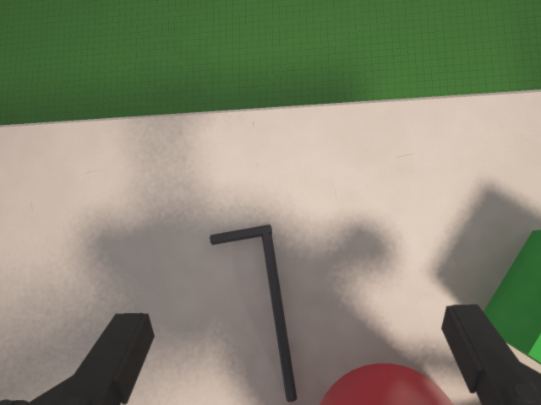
- Check: the hex key lies to the left of the end effector? (Y/N)
- Y.
- How far the fingers are from the point at (300, 261) in millimeters?
- 73 mm.
- how far till the fingertips are even with the hex key
Give it in millimeters.
- 55 mm.
